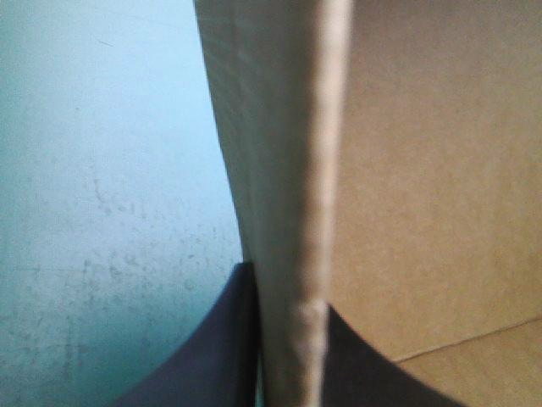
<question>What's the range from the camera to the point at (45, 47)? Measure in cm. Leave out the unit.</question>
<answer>40.5</answer>
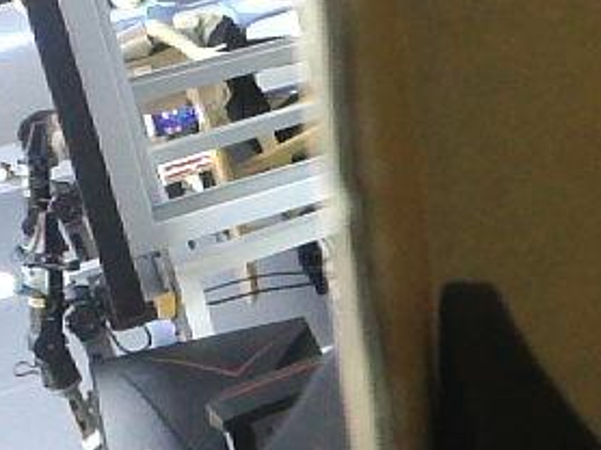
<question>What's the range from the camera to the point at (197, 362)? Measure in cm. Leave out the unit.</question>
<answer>151.3</answer>
